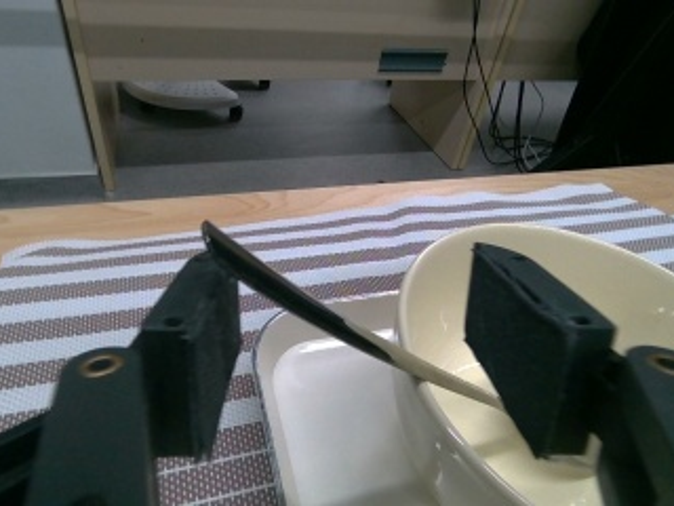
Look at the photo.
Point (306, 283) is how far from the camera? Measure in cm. 24.0 centimeters.
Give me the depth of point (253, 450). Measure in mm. 168 millimeters.
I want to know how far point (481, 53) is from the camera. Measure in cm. 138.4 centimeters.
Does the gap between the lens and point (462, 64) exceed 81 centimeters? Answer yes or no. Yes.
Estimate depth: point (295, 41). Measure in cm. 118.8 centimeters.
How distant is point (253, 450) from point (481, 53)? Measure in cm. 146.0 centimeters.
